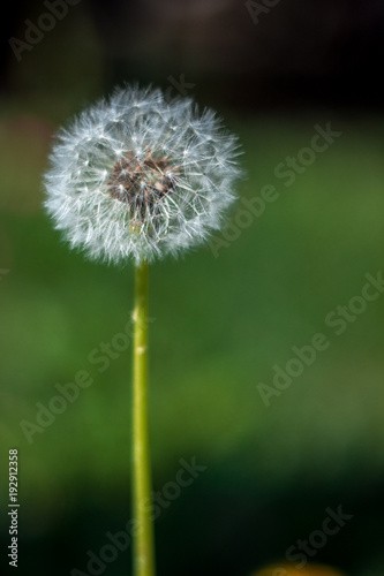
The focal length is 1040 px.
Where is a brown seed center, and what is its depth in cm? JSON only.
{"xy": [141, 182], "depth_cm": 22.8}
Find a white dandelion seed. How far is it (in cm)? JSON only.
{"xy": [141, 176], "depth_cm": 22.9}
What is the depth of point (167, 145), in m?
0.241
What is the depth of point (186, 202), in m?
0.243
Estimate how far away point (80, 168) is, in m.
0.251
